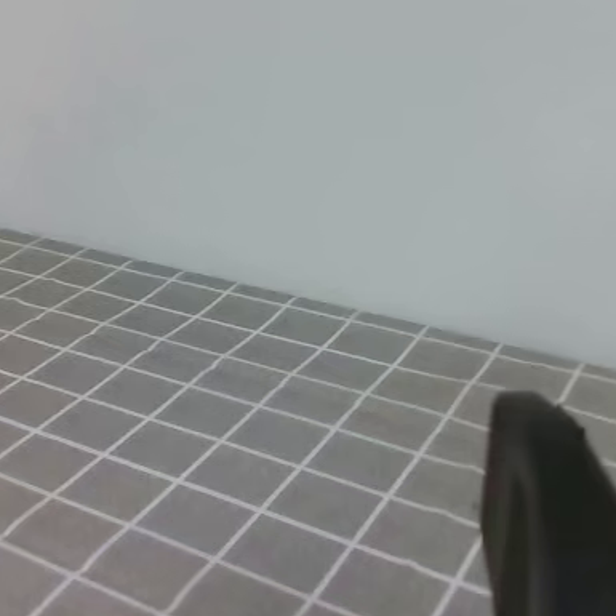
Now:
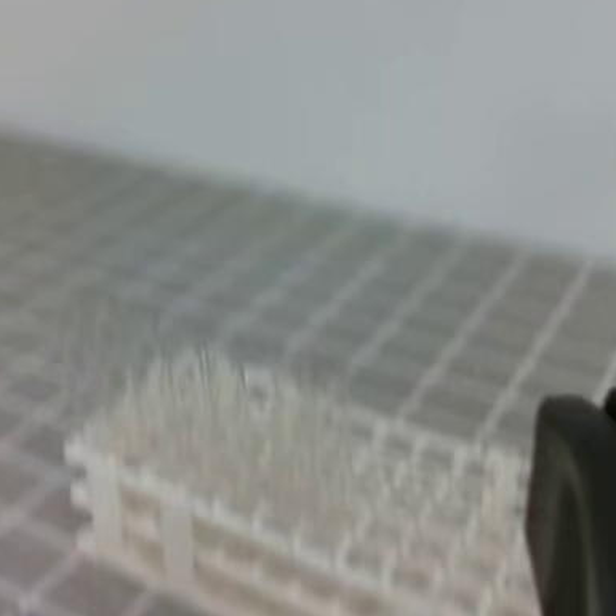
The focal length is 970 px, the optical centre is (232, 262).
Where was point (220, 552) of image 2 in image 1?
out of view
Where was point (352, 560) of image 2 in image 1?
out of view
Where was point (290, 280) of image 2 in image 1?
[325, 436]
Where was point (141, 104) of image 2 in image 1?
[121, 193]
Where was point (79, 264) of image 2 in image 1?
[25, 415]
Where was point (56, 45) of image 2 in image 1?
[15, 122]
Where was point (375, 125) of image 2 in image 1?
[431, 213]
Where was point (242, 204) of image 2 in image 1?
[253, 320]
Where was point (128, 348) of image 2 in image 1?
[83, 558]
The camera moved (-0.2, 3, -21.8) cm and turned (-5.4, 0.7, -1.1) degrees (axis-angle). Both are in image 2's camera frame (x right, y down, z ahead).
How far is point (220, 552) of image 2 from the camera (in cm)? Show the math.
Match in image 1: out of view, so can't triangulate
Depth ≈ 43.4 cm
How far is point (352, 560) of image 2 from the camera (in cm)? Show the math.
Match in image 1: out of view, so can't triangulate
Depth ≈ 39.7 cm
